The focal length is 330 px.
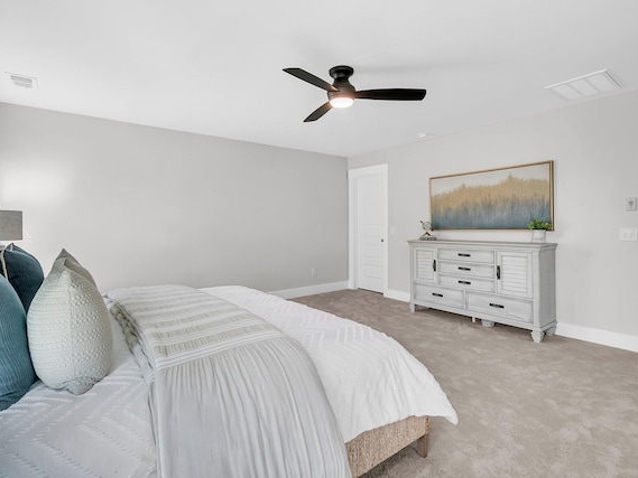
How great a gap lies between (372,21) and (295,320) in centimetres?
190

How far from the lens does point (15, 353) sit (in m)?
1.04

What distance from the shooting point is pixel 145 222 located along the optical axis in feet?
13.1

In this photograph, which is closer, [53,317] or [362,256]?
[53,317]

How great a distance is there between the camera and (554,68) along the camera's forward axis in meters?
2.73

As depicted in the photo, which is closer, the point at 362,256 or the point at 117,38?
the point at 117,38

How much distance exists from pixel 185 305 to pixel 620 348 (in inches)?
158

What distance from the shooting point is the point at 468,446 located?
6.04 feet

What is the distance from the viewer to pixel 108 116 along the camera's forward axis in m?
3.66

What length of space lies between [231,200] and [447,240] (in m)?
3.10

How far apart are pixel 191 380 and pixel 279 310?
38.9 inches

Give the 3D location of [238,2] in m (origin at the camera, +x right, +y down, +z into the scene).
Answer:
(-0.47, -1.36, 1.88)

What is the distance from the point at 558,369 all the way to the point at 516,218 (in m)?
1.82

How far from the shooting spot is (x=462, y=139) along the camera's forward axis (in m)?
4.47

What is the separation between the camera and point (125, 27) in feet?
6.72

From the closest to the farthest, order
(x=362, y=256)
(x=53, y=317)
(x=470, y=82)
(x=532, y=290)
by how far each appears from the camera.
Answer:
(x=53, y=317) < (x=470, y=82) < (x=532, y=290) < (x=362, y=256)

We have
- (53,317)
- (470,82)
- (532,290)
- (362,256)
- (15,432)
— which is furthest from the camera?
(362,256)

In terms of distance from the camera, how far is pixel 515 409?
7.23 feet

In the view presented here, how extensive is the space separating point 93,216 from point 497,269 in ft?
15.1

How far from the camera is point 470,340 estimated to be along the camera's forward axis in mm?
3449

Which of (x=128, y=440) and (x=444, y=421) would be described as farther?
(x=444, y=421)

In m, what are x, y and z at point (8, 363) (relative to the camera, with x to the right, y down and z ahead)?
(-0.99, 0.40, 1.01)

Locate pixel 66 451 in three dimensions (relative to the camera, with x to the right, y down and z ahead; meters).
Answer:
(-0.69, 0.59, 0.88)
